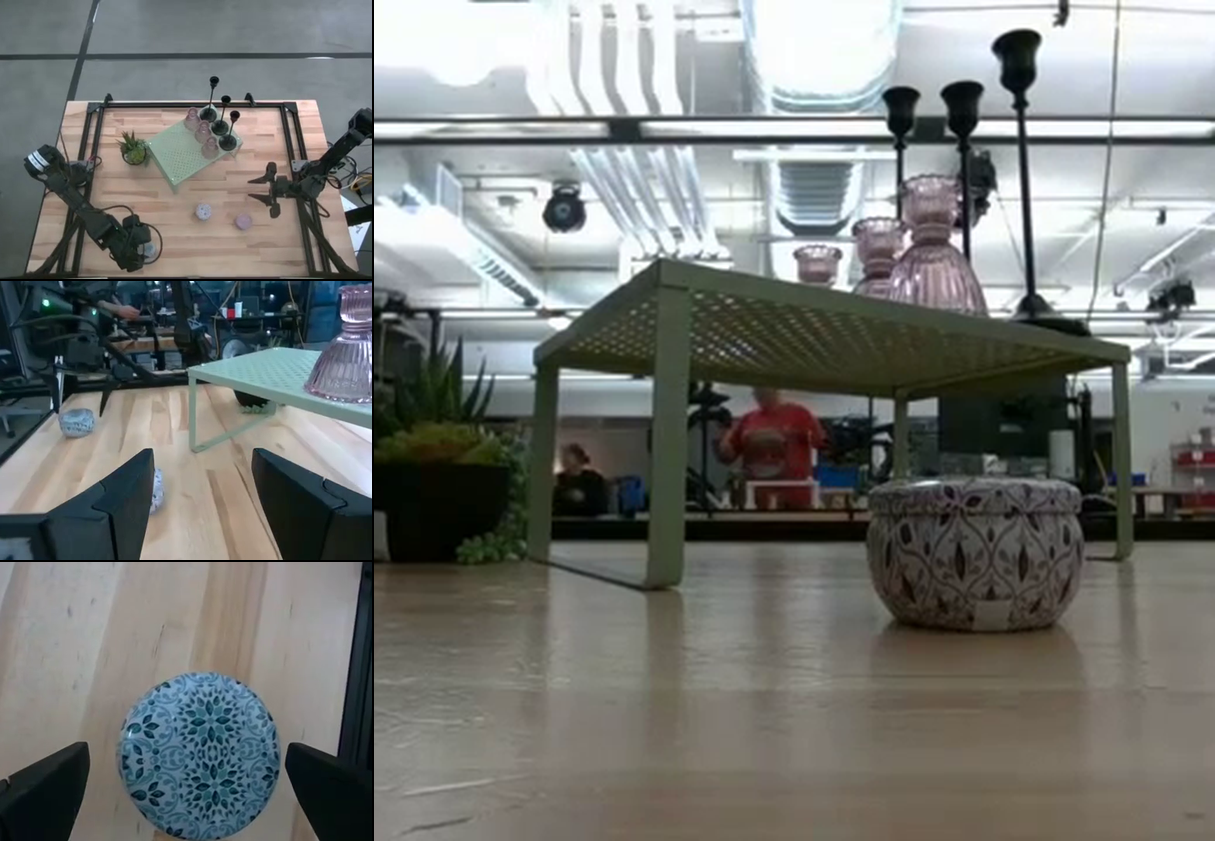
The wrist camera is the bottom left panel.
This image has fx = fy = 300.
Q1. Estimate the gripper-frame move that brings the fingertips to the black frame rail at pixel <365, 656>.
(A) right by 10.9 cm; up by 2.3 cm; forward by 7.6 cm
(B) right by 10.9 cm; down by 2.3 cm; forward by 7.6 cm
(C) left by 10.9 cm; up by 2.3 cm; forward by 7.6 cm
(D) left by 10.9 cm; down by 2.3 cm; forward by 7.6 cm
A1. A

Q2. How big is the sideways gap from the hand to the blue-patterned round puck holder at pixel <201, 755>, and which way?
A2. Right by 0.3 cm.

